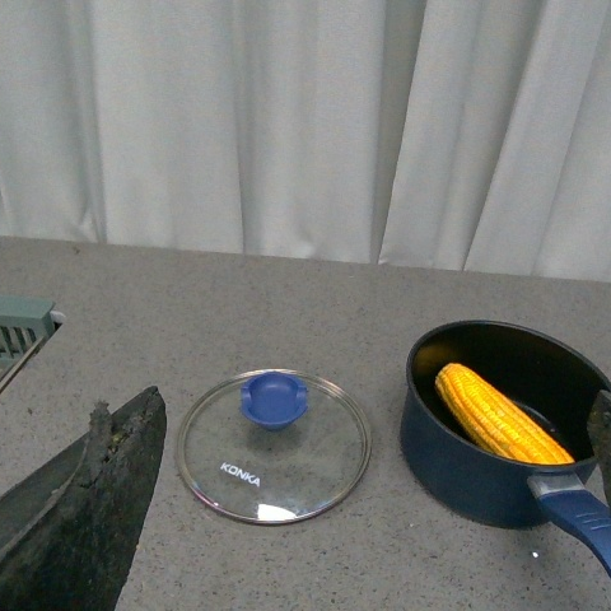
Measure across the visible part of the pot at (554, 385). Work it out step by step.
Actual size: about 15.3 cm
Edges: (503, 526), (592, 364)
Apparent size = sqrt((592 - 503)^2 + (526 - 364)^2) = 185 px
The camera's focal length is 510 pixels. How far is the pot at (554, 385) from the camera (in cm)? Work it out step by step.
Depth = focal length * actual size / apparent size = 510 * 15.3 / 185 = 42.2 cm
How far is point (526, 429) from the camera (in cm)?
39.3
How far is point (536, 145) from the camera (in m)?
0.62
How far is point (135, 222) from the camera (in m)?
0.72
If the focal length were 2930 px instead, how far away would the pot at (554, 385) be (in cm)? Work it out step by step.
Depth = focal length * actual size / apparent size = 2930 * 15.3 / 185 = 242.3 cm
